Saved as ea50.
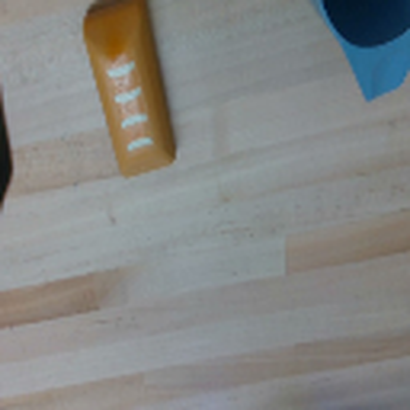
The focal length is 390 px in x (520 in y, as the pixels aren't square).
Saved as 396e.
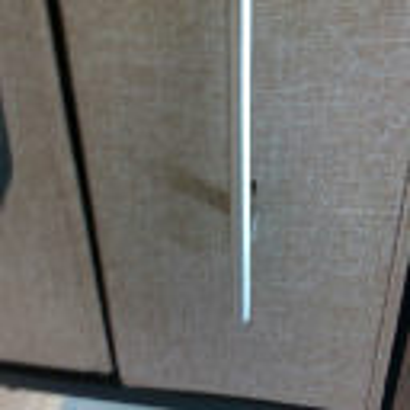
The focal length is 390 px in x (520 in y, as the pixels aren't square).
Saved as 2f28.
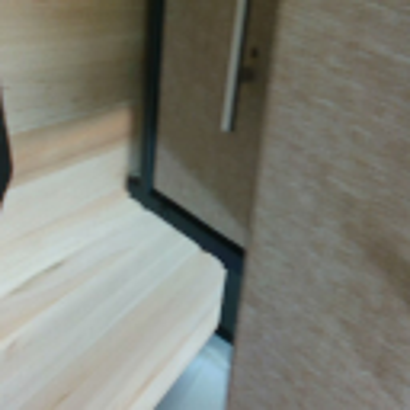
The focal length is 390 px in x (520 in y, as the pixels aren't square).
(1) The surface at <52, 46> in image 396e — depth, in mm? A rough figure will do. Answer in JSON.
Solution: {"value_mm": 227}
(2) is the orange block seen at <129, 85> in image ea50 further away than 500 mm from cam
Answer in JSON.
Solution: {"value": false}
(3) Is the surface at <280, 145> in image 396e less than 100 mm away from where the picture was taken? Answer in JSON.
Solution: {"value": false}
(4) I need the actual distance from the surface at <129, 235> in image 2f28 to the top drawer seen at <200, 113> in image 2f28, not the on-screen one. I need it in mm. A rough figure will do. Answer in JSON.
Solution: {"value_mm": 162}
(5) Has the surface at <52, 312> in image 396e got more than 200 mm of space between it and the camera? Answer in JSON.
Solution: {"value": true}
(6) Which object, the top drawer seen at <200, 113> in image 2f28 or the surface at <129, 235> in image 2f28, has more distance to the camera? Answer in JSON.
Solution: {"value": "surface at <129, 235> in image 2f28"}
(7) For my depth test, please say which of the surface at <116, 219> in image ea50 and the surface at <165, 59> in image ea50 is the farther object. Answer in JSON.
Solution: {"value": "surface at <116, 219> in image ea50"}
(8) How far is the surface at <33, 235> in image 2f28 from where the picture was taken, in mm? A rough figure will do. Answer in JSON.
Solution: {"value_mm": 363}
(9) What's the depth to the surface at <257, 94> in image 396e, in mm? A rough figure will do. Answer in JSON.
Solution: {"value_mm": 219}
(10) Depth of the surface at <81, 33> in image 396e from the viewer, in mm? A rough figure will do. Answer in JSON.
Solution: {"value_mm": 221}
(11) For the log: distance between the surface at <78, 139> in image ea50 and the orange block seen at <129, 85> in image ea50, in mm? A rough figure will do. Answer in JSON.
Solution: {"value_mm": 72}
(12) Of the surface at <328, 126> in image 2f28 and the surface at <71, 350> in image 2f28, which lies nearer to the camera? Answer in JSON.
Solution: {"value": "surface at <328, 126> in image 2f28"}
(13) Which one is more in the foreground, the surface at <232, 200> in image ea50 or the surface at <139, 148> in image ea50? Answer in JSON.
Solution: {"value": "surface at <139, 148> in image ea50"}
